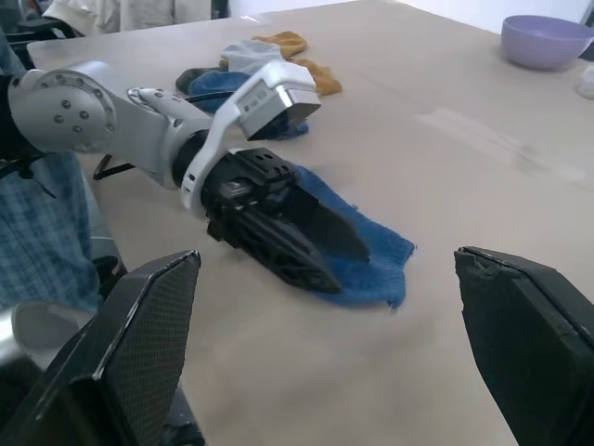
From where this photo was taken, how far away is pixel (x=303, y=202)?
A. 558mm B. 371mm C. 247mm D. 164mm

C. 247mm

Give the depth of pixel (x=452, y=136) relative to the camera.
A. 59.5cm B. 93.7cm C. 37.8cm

C. 37.8cm

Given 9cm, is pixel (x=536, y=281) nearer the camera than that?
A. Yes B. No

A. Yes

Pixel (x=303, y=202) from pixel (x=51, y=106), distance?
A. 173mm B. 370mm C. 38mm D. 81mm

A. 173mm

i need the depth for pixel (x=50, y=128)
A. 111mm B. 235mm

B. 235mm

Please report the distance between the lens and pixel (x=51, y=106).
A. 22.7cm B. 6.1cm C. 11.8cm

A. 22.7cm

